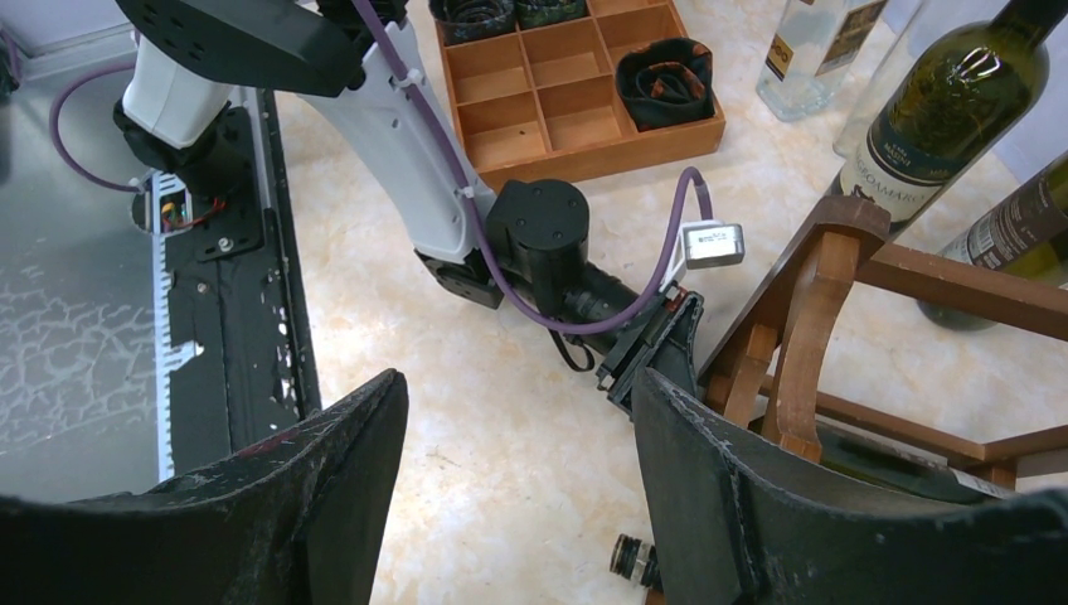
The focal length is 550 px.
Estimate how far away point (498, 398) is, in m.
0.484
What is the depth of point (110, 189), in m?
0.606
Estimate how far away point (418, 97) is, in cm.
31.2
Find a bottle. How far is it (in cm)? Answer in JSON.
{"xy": [972, 85], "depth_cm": 34.2}
